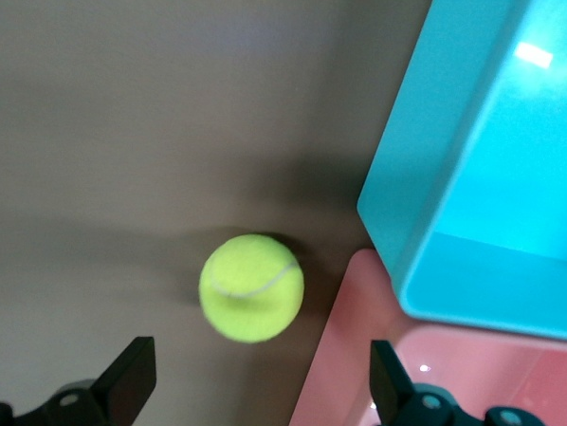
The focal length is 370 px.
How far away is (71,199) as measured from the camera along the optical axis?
229mm

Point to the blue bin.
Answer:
[476,156]

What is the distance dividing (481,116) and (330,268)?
6.45 inches

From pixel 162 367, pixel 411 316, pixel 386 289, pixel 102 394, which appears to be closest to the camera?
pixel 102 394

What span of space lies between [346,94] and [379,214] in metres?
0.078

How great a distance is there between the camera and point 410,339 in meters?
0.176

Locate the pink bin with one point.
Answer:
(363, 362)

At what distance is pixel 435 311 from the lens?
0.174 metres

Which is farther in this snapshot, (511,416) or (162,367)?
(162,367)

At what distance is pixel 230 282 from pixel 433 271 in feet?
0.393

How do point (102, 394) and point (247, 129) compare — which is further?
point (247, 129)

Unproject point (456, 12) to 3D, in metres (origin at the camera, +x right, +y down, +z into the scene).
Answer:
(0.084, -0.097, 0.175)

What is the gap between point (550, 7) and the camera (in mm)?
223

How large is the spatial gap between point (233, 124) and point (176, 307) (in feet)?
0.461

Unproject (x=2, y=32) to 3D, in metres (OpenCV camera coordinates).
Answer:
(-0.146, -0.093, 0.191)

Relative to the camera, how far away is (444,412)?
0.099 metres

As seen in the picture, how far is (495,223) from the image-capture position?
282 mm

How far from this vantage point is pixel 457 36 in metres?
0.169

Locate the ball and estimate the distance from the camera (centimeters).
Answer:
[251,288], 21.4 centimeters

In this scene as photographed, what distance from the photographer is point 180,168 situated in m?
0.231
